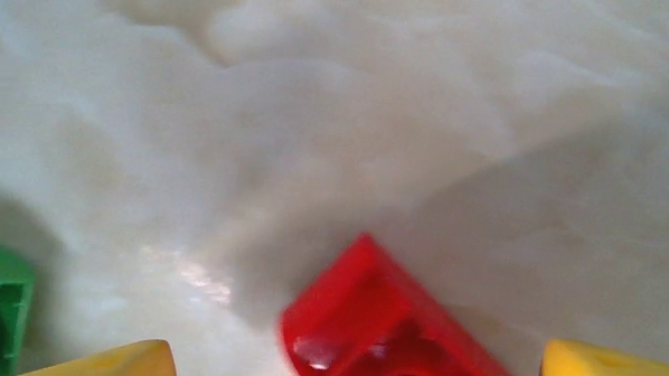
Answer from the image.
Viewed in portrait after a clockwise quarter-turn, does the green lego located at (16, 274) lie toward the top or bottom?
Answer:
Top.
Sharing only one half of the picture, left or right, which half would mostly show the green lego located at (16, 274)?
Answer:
Left.
